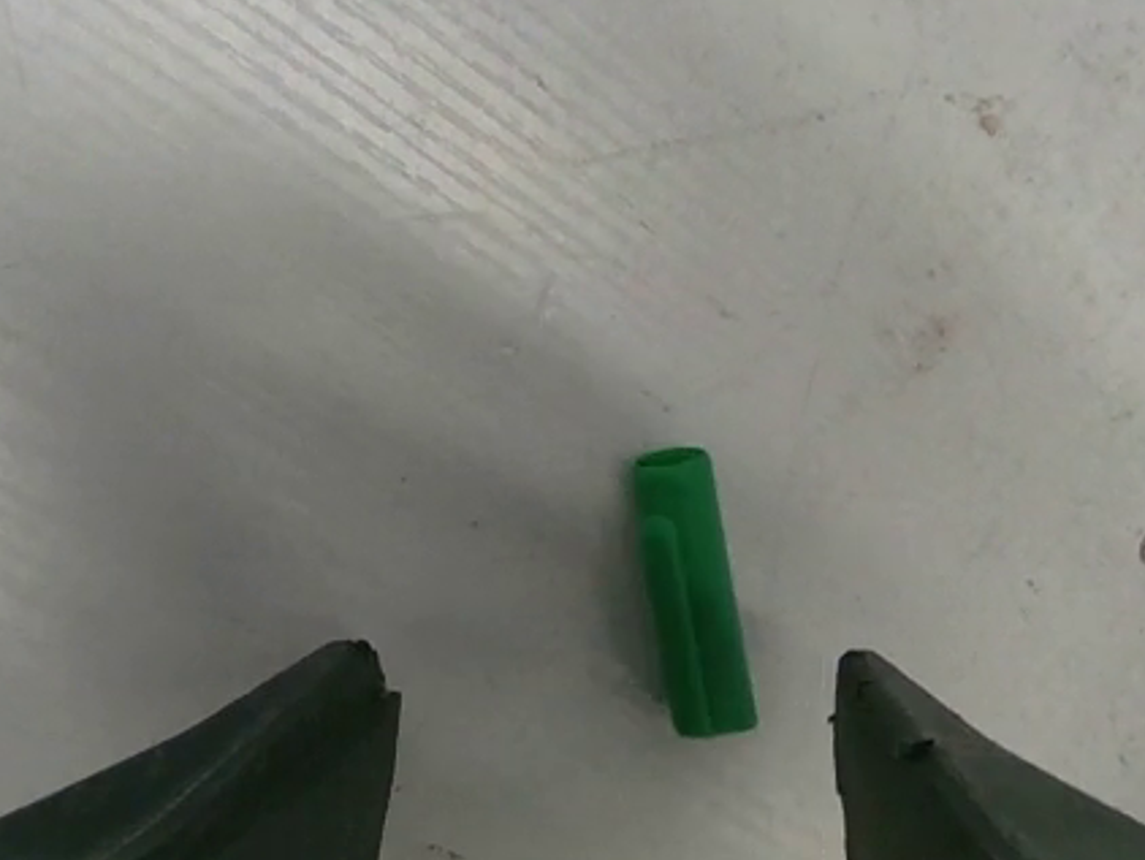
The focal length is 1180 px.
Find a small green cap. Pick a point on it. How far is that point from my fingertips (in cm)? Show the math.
Where the fingertips would meet: at (604, 669), depth ~ 14.9 cm
Small green cap: at (693, 592), depth ~ 16.1 cm
Ahead = object depth - fingertip depth = 16.1 - 14.9 = 1.2 cm
Right of the fingertips ~ 1.2 cm
Down from the fingertips ~ -0.9 cm
Total distance = sqrt(ahead**2 + right**2 + down**2) = sqrt(1.2**2 + 1.2**2 + (-0.9)**2) = 1.9 cm
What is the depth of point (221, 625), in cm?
14.8
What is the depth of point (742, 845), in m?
0.183
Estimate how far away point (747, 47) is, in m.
0.151
